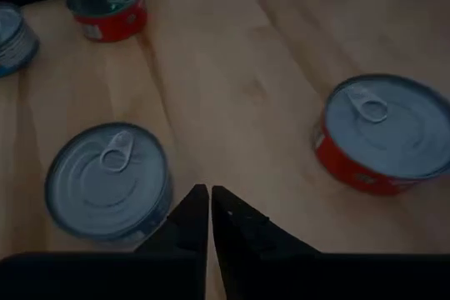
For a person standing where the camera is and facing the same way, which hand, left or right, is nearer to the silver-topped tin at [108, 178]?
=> left
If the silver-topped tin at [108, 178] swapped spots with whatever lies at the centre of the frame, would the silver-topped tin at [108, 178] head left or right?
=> right
